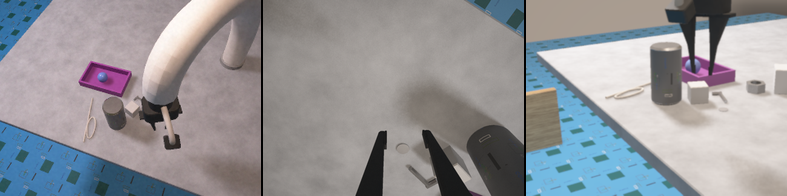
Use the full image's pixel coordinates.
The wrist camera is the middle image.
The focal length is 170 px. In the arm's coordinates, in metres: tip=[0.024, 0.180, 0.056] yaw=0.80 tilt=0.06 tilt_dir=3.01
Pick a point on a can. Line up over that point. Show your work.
Can: at (498, 160)
Going straight down, the gripper lands at: (400, 83)
Error right in the picture ~ 0.109 m
Error up in the picture ~ -0.069 m
Picture right, in the arm's axes = (cos(yaw), sin(yaw)) = (cos(0.80), sin(0.80)) = (0.697, 0.717)
Picture up, in the arm's axes = (-sin(yaw), cos(yaw)) = (-0.717, 0.697)
Move = error right * picture right + error up * picture up = 0.109 * (0.697, 0.717) + (-0.069) * (-0.717, 0.697) = (0.125, 0.030) m
New position = tip + move = (0.024, 0.180) + (0.125, 0.030) = (0.149, 0.210) m
Length of the move = sqrt(0.125**2 + 0.030**2) = 0.129 m
Already lined up (within 0.02 m)? 0.129 >= 0.02, so no
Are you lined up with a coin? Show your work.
Coin: at (403, 148)
Going straight down, the gripper lands at: (400, 83)
Error right in the picture ~ 0.005 m
Error up in the picture ~ -0.104 m
Picture right, in the arm's axes = (cos(yaw), sin(yaw)) = (cos(0.80), sin(0.80)) = (0.697, 0.717)
Picture up, in the arm's axes = (-sin(yaw), cos(yaw)) = (-0.717, 0.697)
Move = error right * picture right + error up * picture up = 0.005 * (0.697, 0.717) + (-0.104) * (-0.717, 0.697) = (0.078, -0.069) m
New position = tip + move = (0.024, 0.180) + (0.078, -0.069) = (0.102, 0.111) m
Length of the move = sqrt(0.078**2 + (-0.069)**2) = 0.104 m
Lined up (within 0.02 m)? 0.104 >= 0.02, so no
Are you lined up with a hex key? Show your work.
Hex key: at (422, 179)
Going straight down, the gripper lands at: (400, 83)
Error right in the picture ~ 0.038 m
Error up in the picture ~ -0.164 m
Picture right, in the arm's axes = (cos(yaw), sin(yaw)) = (cos(0.80), sin(0.80)) = (0.697, 0.717)
Picture up, in the arm's axes = (-sin(yaw), cos(yaw)) = (-0.717, 0.697)
Move = error right * picture right + error up * picture up = 0.038 * (0.697, 0.717) + (-0.164) * (-0.717, 0.697) = (0.144, -0.087) m
New position = tip + move = (0.024, 0.180) + (0.144, -0.087) = (0.168, 0.093) m
Length of the move = sqrt(0.144**2 + (-0.087)**2) = 0.168 m
Lined up (within 0.02 m)? 0.168 >= 0.02, so no
